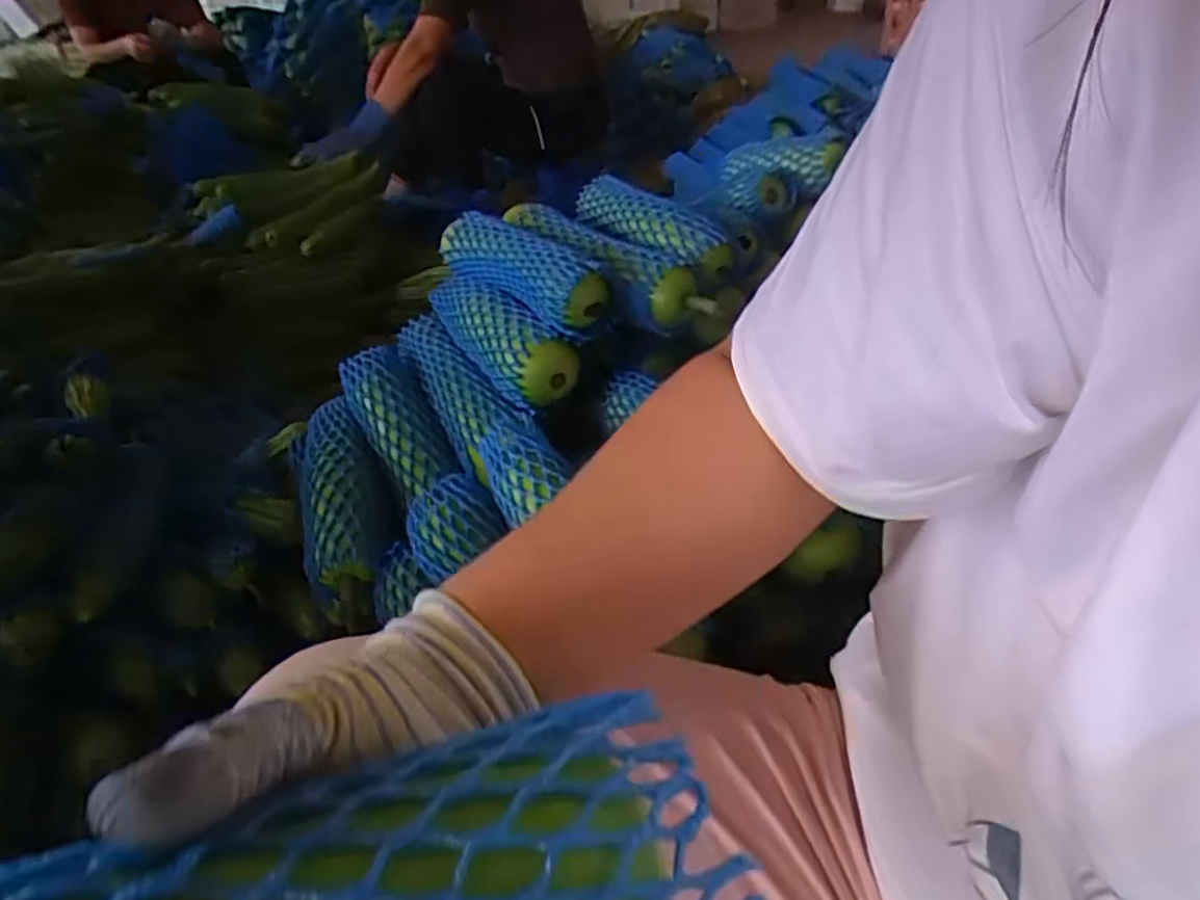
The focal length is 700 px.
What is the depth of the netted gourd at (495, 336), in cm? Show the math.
Endpoints: (435, 287), (568, 395)
True size ≈ 16.8 cm
Size in the image = sqrt((568 - 435)^2 + (395 - 287)^2) = 171 px
Depth = focal length * true size / size in the image = 700 * 16.8 / 171 = 68.8 cm
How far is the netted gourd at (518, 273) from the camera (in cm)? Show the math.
Endpoints: (449, 224), (607, 313)
True size ≈ 17.5 cm
Size in the image = sqrt((607 - 449)^2 + (313 - 224)^2) = 181 px
Depth = focal length * true size / size in the image = 700 * 17.5 / 181 = 67.7 cm
